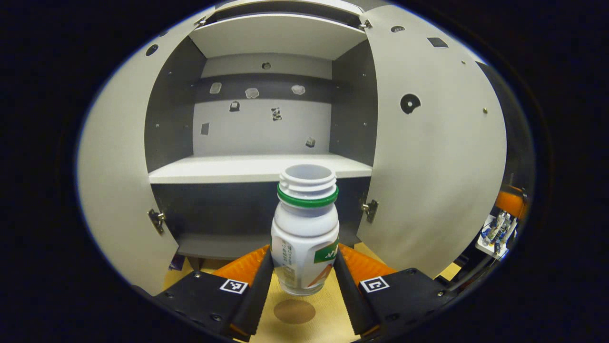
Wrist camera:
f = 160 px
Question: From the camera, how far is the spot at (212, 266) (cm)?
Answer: 29.7 centimeters

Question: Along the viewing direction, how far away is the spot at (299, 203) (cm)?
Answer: 8.2 centimeters

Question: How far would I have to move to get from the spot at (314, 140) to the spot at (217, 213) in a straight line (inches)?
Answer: 17.0 inches

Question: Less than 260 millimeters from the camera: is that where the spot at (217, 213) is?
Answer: no

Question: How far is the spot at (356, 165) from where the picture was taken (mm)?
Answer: 346 millimeters

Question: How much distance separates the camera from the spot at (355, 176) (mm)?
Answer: 290 millimeters

